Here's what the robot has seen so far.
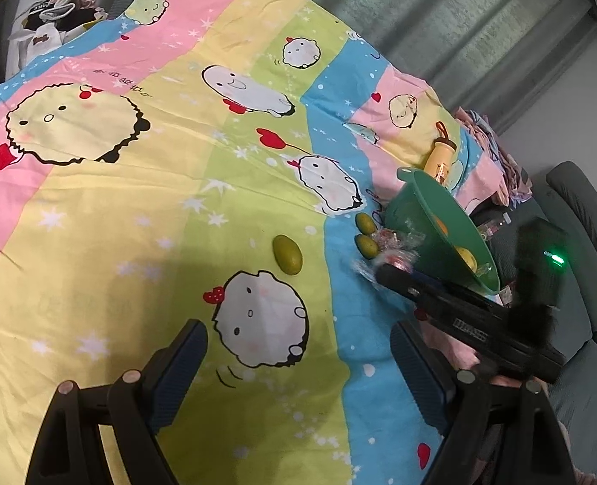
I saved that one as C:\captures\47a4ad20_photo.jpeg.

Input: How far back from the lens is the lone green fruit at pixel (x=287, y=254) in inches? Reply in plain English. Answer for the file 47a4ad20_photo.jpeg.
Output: It's roughly 8 inches from the lens.
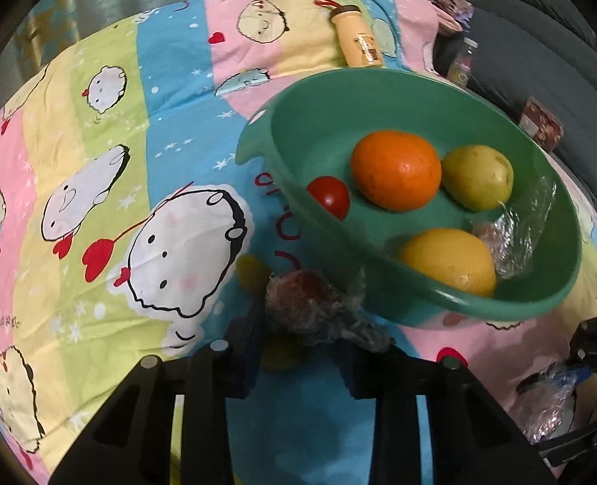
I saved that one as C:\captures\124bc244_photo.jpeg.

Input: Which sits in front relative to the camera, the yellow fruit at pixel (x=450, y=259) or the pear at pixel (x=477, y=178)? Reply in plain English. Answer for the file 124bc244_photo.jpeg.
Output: The yellow fruit is closer.
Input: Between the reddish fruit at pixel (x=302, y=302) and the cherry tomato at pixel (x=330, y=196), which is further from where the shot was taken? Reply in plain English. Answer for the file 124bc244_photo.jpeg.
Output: Farther: the cherry tomato
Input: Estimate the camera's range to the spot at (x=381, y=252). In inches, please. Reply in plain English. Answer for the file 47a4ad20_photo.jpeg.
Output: 10 inches, roughly.
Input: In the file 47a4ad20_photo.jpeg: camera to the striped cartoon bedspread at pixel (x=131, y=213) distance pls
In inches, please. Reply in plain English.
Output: The camera is 6 inches from the striped cartoon bedspread at pixel (x=131, y=213).
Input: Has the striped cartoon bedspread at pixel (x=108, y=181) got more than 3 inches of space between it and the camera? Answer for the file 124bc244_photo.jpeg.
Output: yes
